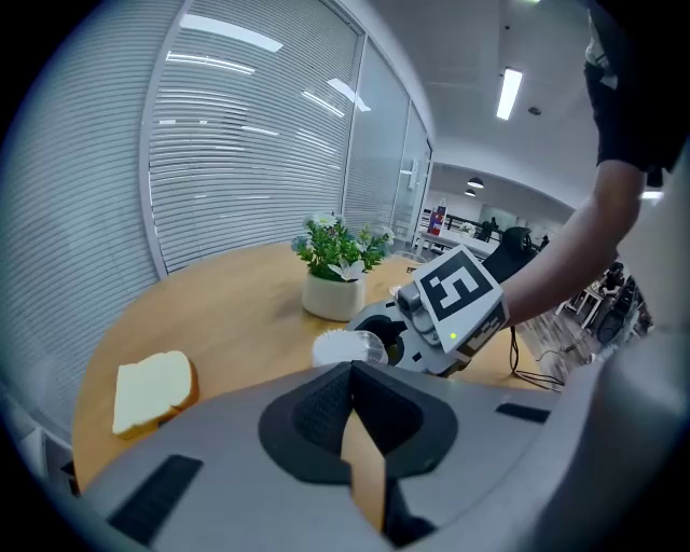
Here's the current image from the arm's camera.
Input: Checking: how far is the spot at pixel [381, 315] from my camera right now?
Output: about 201 mm
Input: Calculate the distance from the spot at pixel [217, 292] to the spot at pixel [461, 156].
Output: about 4367 mm
Input: What's the 3D distance the spot at pixel [382, 267] to the spot at pixel [210, 251]?
Output: about 711 mm
Input: What's the depth of the spot at pixel [357, 175] in this frame?
Output: about 1158 mm
Input: Where along the depth axis is the spot at pixel [210, 251], counting from the camera?
Output: about 571 mm
Input: What's the camera depth reading for the spot at pixel [461, 156]?
Output: about 2533 mm
Input: The spot at pixel [357, 175] and the spot at pixel [381, 315]: distance?
Output: about 1285 mm
Input: What's the range from the camera to the spot at pixel [217, 292]?
Output: about 331 mm
